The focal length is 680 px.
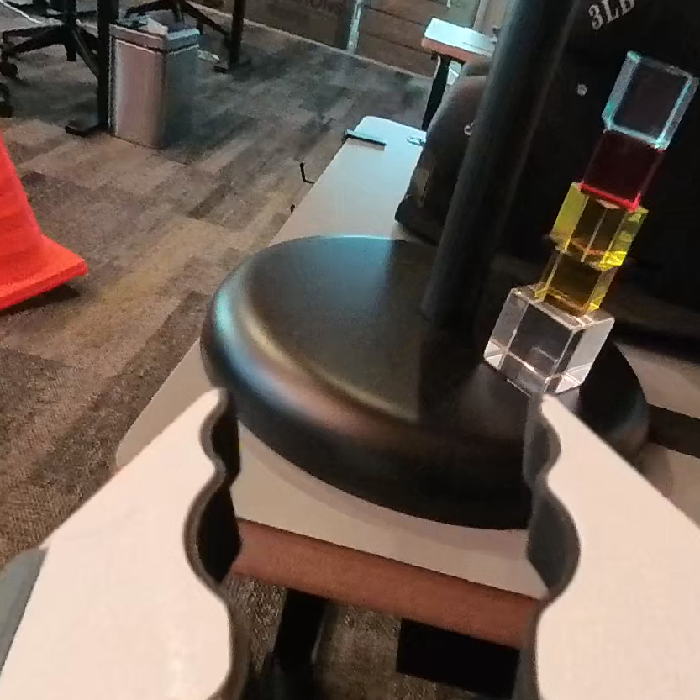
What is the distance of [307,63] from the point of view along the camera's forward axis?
545.3cm

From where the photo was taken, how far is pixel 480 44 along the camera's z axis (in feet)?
8.517

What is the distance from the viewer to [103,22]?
111.60 inches

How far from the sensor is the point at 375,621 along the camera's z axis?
1060 millimetres

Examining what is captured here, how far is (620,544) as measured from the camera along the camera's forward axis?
0.088m

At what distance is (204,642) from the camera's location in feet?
0.243

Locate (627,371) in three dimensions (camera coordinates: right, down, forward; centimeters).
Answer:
(15.8, 1.6, 37.7)

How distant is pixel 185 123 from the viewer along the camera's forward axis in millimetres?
3150

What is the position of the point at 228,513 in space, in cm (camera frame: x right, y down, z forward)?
(-1.8, 2.6, 10.3)

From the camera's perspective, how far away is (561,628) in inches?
2.92

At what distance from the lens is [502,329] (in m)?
0.326
